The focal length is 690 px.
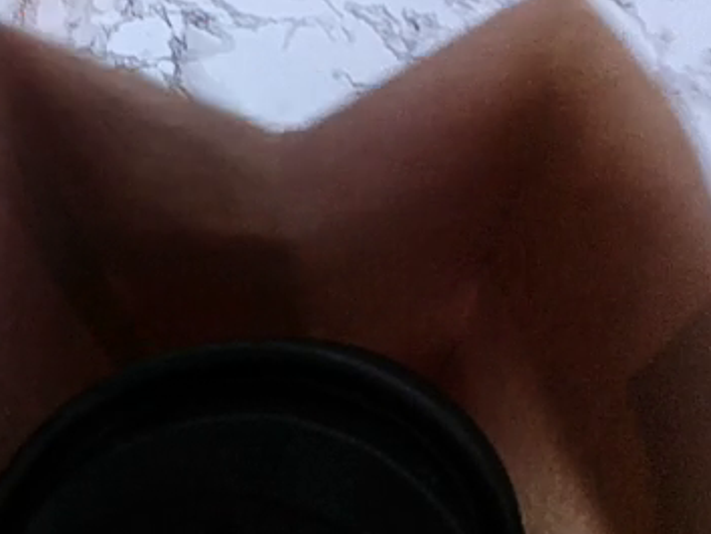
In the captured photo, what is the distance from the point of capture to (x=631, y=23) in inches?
17.08

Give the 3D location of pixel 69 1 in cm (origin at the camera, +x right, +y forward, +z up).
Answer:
(-23.2, 51.6, 22.5)

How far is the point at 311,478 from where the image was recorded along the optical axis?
0.082 metres

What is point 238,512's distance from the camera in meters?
0.080

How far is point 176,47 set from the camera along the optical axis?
48.2 centimetres

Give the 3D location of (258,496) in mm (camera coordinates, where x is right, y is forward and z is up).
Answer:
(-11, 81, -28)

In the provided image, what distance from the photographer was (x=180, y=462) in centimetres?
8.1

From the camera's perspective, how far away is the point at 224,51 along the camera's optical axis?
0.474 metres

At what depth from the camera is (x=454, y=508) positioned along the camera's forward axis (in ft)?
0.281

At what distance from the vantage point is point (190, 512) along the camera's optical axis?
0.079 meters

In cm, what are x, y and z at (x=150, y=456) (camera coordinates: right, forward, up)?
(-2.5, 8.0, -2.3)

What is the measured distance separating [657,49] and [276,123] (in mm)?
264

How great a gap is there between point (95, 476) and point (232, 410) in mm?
19

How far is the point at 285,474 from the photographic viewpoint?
8.2cm
